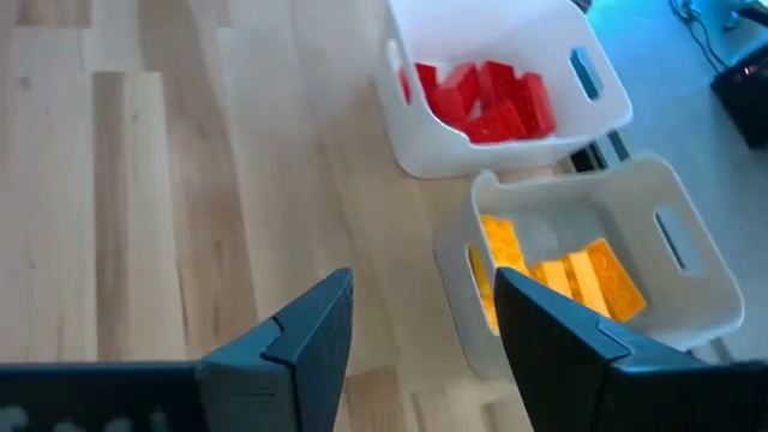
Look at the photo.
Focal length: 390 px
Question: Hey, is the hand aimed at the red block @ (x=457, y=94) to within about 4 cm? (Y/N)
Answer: N

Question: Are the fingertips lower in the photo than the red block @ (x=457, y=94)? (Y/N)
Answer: Y

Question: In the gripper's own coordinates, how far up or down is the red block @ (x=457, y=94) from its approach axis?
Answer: up by 3.7 cm

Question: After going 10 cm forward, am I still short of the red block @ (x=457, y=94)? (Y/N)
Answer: Y

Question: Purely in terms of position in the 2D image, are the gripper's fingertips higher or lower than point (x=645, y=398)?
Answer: higher

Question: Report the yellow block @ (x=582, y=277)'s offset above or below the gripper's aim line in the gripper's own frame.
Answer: down by 9.5 cm

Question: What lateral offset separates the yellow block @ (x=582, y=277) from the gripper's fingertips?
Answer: right by 13.9 cm

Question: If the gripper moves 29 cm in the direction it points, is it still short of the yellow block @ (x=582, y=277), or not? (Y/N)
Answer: N

